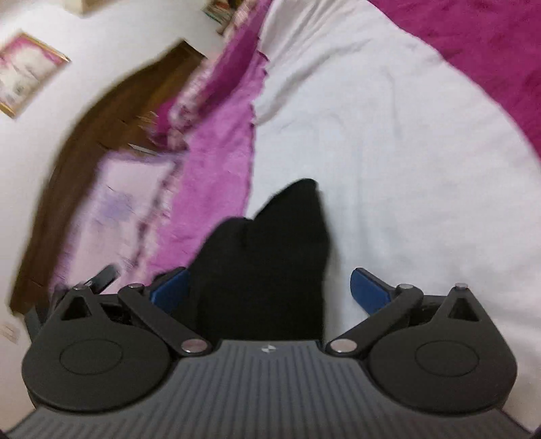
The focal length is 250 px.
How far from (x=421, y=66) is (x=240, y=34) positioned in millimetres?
626

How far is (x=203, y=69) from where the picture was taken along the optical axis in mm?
1093

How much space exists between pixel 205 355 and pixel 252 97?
55.2 centimetres

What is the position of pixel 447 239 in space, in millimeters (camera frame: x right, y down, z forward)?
(85, 13, 99)

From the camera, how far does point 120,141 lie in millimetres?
1173

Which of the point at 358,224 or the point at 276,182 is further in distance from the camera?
the point at 276,182

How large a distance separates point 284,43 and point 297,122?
1.105 feet

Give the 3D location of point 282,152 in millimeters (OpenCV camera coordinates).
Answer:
(16, -74, 307)

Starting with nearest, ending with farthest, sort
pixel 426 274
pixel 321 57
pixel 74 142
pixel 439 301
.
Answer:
1. pixel 439 301
2. pixel 426 274
3. pixel 321 57
4. pixel 74 142

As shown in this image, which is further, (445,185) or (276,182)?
(276,182)

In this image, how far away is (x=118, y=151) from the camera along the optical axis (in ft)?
3.66

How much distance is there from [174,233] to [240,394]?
0.52m

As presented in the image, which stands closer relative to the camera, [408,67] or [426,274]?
[426,274]

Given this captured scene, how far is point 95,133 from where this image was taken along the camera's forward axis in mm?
1104

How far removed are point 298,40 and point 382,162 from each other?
0.45m

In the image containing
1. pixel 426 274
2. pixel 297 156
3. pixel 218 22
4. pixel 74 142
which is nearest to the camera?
pixel 426 274

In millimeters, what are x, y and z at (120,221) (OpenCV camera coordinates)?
(-595, 37, 887)

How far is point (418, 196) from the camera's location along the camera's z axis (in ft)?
0.41

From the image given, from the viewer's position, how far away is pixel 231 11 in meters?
1.93

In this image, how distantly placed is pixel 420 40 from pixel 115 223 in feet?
3.49

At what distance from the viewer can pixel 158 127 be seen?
1126 millimetres

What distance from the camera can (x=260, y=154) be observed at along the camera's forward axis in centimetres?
35.7

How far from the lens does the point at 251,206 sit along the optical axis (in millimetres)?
300
